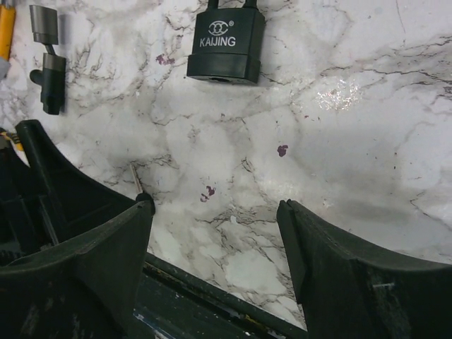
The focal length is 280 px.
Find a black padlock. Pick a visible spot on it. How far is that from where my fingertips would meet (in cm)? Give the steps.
Where the fingertips would meet: pixel (217, 207), depth ~ 14.9 cm
Black padlock: pixel (224, 56), depth ~ 19.5 cm
Ahead = object depth - fingertip depth = 19.5 - 14.9 = 4.6 cm
Right of the fingertips ~ 0.4 cm
Down from the fingertips ~ -10.1 cm
Straight-line distance = sqrt(ahead**2 + right**2 + down**2) = sqrt(4.6**2 + 0.4**2 + (-10.1)**2) = 11.1 cm
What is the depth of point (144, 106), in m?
0.288
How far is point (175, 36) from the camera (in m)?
0.253
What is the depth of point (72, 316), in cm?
7.3
